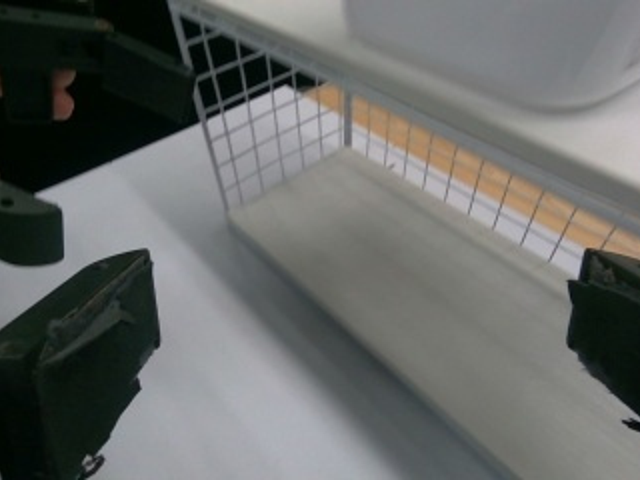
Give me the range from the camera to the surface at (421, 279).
It's roughly 331 mm from the lens.
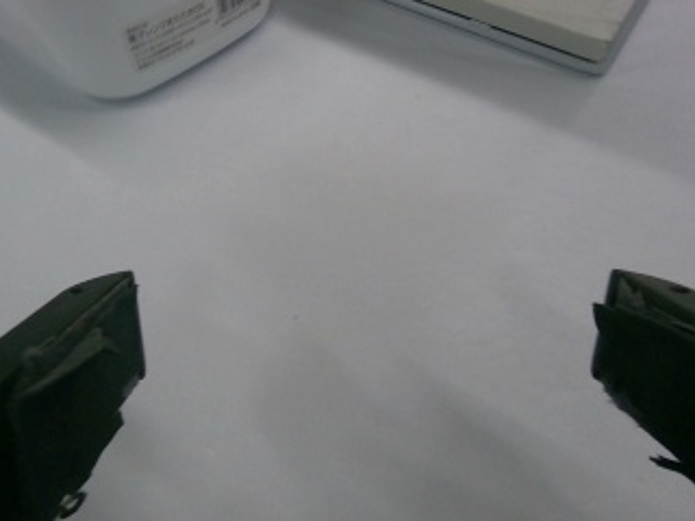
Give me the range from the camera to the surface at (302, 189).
It's roughly 172 mm from the lens.
